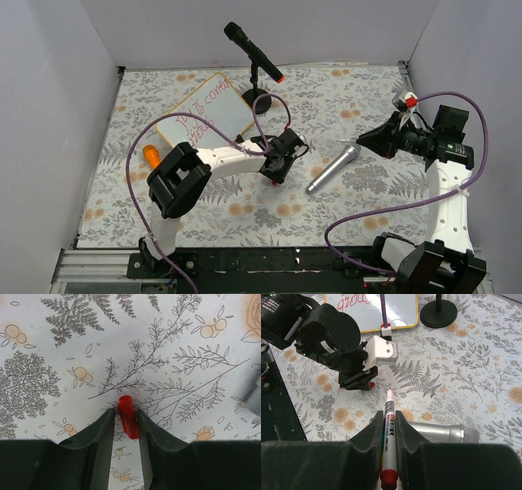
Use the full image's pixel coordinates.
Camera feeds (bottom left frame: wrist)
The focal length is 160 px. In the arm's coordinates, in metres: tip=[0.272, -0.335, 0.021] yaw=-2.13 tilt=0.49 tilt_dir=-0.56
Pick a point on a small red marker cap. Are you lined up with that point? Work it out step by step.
Small red marker cap: at (127, 417)
Going straight down, the gripper lands at: (125, 412)
Error right in the picture ≈ 0.002 m
Error up in the picture ≈ 0.000 m
Picture right, in the arm's axes = (cos(yaw), sin(yaw)) = (cos(-2.13), sin(-2.13)) = (-0.531, -0.848)
Picture up, in the arm's axes = (-sin(yaw), cos(yaw)) = (0.848, -0.531)
Move = error right × picture right + error up × picture up = 0.002 × (-0.531, -0.848) + 0.000 × (0.848, -0.531) = (-0.001, -0.002) m
Goal = tip + move = (0.272, -0.335) + (-0.001, -0.002) = (0.271, -0.337) m
Length of the move = √((-0.001)² + (-0.002)²) = 0.002 m
Lined up (within 0.02 m)? 0.002 < 0.02, so yes
